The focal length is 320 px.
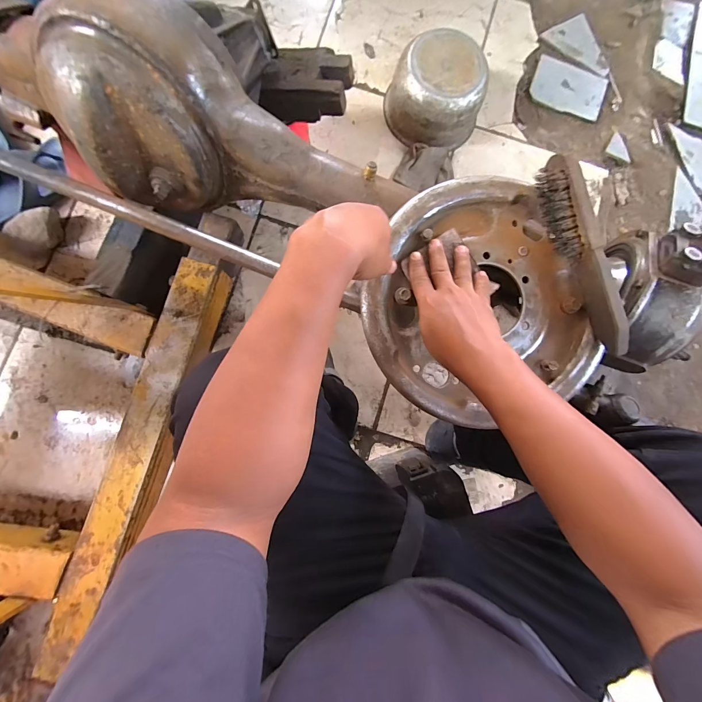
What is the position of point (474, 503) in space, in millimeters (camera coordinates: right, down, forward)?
(273, 338, 719)

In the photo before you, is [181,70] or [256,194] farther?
[256,194]

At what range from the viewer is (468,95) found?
2.261 ft

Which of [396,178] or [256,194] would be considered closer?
[256,194]

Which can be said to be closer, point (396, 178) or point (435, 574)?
point (435, 574)

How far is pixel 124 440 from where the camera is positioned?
0.529m

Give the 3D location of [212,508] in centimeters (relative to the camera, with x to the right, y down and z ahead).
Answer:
(-8.4, 9.6, 19.8)

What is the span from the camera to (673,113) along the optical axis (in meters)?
0.848

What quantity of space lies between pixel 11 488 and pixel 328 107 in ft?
3.143

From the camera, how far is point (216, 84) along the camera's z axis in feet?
1.274

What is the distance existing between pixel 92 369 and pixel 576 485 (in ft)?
2.799

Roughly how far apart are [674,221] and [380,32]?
87.2 cm

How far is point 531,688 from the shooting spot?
227 mm

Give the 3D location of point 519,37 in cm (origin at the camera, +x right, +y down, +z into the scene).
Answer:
(43.7, -81.1, 84.0)

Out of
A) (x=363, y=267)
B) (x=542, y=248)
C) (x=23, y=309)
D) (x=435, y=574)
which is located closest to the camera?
(x=363, y=267)

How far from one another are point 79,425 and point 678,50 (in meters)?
1.740

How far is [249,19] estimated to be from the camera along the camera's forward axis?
1.622ft

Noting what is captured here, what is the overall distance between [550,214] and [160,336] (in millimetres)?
602

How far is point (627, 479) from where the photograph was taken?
9.63 inches

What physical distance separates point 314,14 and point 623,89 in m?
0.823

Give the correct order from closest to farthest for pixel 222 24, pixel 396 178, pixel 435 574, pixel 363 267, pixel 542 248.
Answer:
1. pixel 363 267
2. pixel 435 574
3. pixel 542 248
4. pixel 222 24
5. pixel 396 178

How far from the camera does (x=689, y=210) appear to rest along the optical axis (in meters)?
0.808

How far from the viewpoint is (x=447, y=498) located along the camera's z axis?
0.513m
